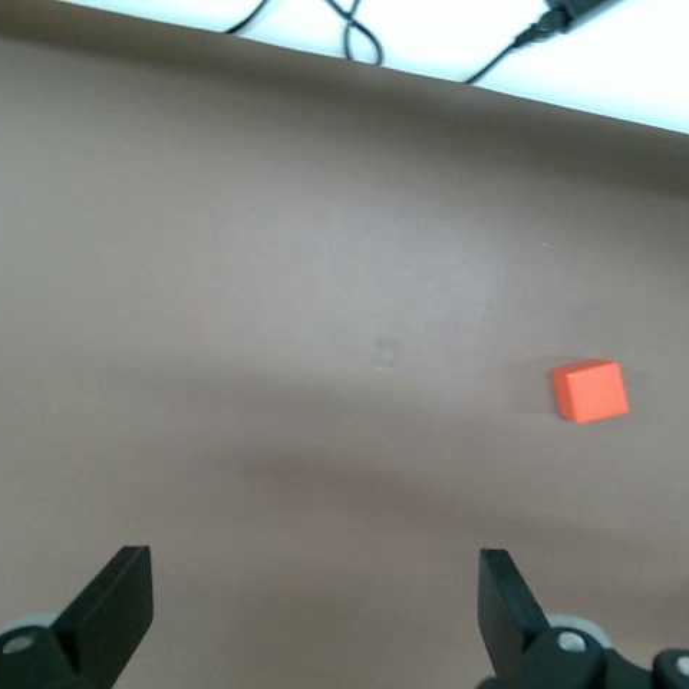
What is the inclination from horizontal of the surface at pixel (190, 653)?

Approximately 0 deg

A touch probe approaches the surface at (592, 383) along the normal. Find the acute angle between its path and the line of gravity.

Approximately 2 deg

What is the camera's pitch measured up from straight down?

Approximately 4 deg

